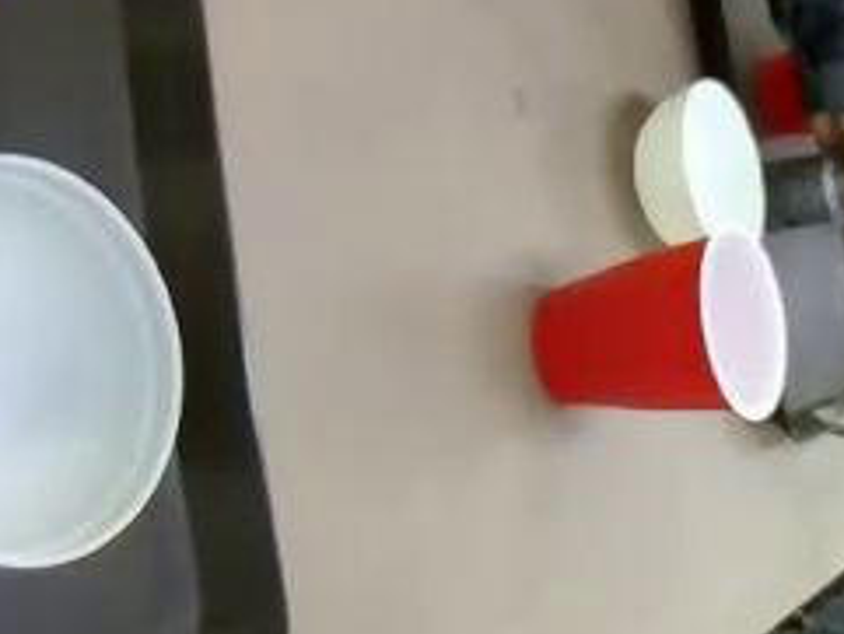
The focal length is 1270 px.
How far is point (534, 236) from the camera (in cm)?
70.8
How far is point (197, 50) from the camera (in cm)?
44.7
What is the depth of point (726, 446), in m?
0.897
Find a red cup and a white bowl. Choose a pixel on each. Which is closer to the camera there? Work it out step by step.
Red cup: at (677, 327), depth ~ 62.0 cm
White bowl: at (1, 327), depth ~ 37.3 cm
Compare the depths: 37.3 < 62.0
Closer: white bowl
